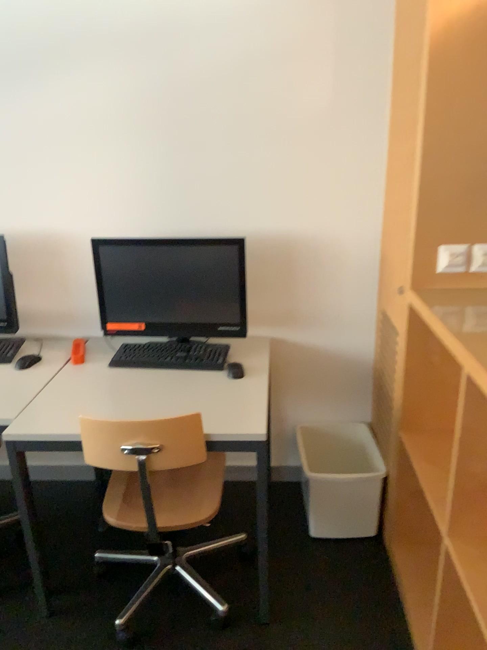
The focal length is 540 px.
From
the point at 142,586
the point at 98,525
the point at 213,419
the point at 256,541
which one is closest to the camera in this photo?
the point at 213,419

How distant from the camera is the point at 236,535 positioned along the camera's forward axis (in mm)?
2176

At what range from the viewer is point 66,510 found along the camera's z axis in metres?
2.34

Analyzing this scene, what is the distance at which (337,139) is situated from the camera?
2049mm

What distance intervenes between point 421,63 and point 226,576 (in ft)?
6.00

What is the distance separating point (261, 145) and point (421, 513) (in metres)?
1.49

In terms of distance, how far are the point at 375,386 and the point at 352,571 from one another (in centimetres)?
76

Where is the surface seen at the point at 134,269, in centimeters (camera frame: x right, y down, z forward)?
(-41, -18, 203)

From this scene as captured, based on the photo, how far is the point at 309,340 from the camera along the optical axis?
2.33m

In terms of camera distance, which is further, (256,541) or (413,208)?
(256,541)

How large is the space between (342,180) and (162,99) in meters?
0.75

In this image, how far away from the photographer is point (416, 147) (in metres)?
1.66

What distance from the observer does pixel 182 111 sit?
6.72 feet

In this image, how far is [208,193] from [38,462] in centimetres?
153

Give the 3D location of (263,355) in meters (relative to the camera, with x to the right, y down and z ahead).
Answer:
(0.08, 0.14, 2.05)

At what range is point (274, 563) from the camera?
2037 mm

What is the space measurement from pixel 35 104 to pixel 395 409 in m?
1.77

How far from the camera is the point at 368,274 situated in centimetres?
222

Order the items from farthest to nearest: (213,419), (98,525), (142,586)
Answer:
(98,525)
(142,586)
(213,419)

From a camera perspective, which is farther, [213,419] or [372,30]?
[372,30]

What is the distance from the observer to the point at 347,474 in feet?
6.86

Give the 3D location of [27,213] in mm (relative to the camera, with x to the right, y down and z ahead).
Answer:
(-886, -431, 2229)

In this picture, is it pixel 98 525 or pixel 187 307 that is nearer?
pixel 187 307
